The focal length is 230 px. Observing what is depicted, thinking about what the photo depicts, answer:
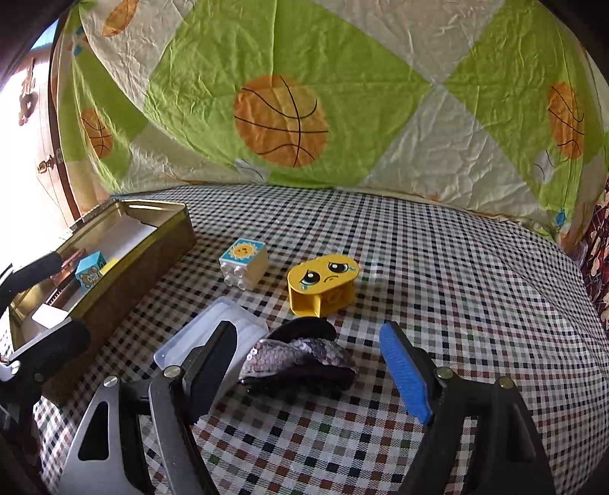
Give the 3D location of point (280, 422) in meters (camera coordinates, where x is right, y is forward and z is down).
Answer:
(-0.017, 0.123, 0.102)

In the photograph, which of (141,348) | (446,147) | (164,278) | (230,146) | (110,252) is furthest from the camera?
(230,146)

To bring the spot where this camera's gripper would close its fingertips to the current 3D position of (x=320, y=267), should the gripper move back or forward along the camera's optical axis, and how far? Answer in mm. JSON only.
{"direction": "forward", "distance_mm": 67}

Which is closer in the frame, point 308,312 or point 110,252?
point 308,312

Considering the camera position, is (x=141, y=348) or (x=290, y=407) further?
(x=141, y=348)

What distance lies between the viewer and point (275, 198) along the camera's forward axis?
0.377 meters

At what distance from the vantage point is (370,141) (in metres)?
0.309

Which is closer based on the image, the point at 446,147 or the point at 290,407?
the point at 290,407

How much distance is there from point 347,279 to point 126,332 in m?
0.212

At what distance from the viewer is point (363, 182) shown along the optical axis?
0.360m

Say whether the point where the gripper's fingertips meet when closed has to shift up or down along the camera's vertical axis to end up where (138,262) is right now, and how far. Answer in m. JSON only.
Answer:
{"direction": "up", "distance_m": 0.037}

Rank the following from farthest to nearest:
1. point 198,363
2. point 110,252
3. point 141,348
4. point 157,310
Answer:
1. point 110,252
2. point 157,310
3. point 141,348
4. point 198,363

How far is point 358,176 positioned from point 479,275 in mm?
235

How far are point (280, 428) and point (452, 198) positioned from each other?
15.79 inches

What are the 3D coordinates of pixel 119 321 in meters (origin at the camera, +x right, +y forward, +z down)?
(-0.185, 0.170, 0.059)

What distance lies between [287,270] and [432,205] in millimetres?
282

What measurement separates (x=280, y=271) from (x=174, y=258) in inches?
5.21

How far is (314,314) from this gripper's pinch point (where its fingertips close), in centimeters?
6.2

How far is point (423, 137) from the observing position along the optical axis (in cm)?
28.5

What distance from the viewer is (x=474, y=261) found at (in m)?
0.245

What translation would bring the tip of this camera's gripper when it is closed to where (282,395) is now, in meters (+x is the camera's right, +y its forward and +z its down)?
(-0.017, 0.009, 0.053)

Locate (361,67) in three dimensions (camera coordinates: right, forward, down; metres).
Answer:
(0.076, 0.240, -0.275)

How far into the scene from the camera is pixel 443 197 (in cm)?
33.9

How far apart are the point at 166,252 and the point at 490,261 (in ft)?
1.330

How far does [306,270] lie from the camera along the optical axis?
0.193m

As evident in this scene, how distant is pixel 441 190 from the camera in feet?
1.087

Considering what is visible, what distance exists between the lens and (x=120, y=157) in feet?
1.299
